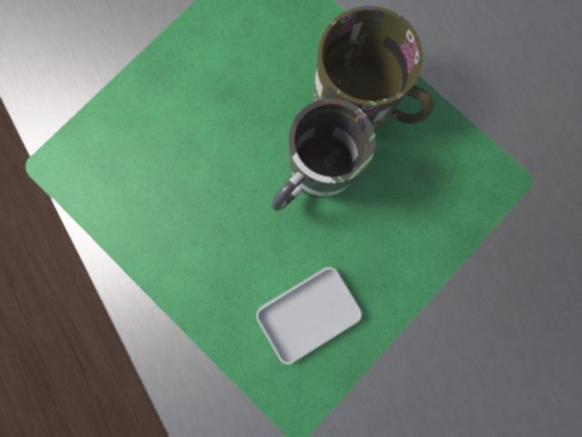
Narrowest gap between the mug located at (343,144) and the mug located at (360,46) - 0.005 metres
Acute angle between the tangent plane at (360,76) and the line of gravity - 90 deg
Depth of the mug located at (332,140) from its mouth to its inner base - 0.092 metres
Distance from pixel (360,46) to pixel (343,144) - 0.104 metres
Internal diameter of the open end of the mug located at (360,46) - 0.086 metres
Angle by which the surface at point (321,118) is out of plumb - 0 deg
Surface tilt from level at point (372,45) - 88 deg
